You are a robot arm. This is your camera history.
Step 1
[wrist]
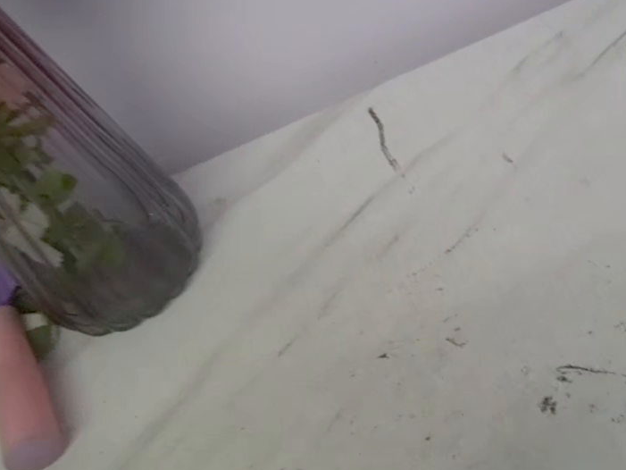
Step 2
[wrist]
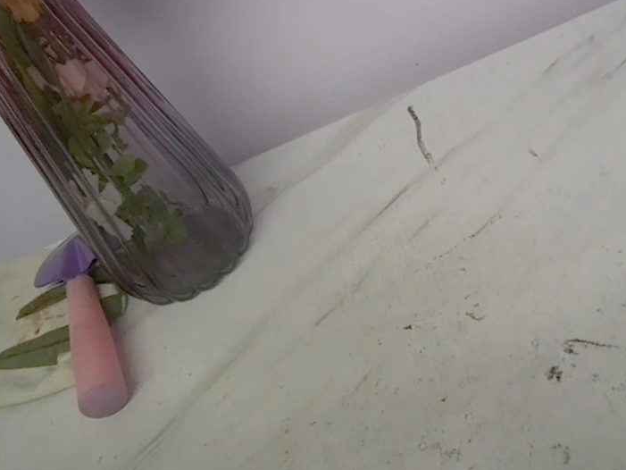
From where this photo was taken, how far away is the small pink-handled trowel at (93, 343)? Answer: 15.5 inches
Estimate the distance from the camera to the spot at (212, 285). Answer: 16.4 inches
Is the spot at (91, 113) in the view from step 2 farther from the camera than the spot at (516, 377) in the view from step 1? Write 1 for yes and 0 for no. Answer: 1
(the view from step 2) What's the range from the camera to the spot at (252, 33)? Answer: 18.4 inches
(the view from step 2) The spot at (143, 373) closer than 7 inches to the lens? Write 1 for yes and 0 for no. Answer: 0
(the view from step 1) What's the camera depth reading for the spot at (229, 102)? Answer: 18.1 inches
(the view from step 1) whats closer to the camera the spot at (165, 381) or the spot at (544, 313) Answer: The spot at (544, 313)
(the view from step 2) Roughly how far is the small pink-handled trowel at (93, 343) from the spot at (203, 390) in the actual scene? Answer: 3.1 inches
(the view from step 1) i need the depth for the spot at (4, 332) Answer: 15.0 inches
